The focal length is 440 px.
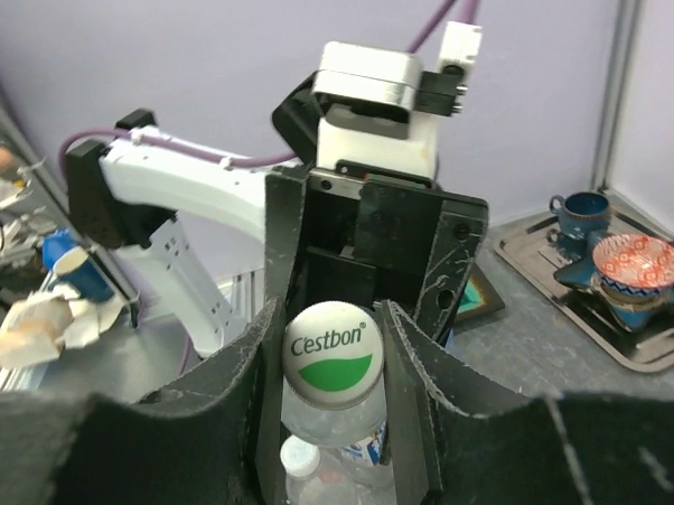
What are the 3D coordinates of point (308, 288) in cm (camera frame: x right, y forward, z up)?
(-1.6, 25.0, -2.0)

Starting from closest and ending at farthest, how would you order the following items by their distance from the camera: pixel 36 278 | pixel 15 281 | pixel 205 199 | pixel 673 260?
1. pixel 205 199
2. pixel 673 260
3. pixel 36 278
4. pixel 15 281

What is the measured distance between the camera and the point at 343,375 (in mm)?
127

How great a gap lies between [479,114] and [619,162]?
12.63 inches

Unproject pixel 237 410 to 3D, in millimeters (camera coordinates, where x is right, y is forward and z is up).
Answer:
(-16, 72, -26)

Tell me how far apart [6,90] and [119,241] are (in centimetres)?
40.7

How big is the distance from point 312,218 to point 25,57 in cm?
65.2

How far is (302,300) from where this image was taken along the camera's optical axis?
9.54 inches

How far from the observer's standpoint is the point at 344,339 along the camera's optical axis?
0.430 ft

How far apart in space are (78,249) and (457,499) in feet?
3.402

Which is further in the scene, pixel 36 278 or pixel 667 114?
pixel 36 278

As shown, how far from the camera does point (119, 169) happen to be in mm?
395

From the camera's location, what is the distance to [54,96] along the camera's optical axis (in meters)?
0.667

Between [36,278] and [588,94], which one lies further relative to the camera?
[36,278]

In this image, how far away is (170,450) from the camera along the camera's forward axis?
1.89 inches

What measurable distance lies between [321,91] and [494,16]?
26.13 inches

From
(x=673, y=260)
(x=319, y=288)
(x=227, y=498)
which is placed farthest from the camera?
(x=673, y=260)

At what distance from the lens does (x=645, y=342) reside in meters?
0.609

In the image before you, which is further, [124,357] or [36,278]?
[36,278]

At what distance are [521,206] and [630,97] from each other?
0.272 meters

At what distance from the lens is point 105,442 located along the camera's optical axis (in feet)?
0.125

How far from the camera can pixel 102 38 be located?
0.631m

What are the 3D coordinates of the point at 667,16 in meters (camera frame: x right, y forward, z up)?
(0.516, 0.670, 0.368)
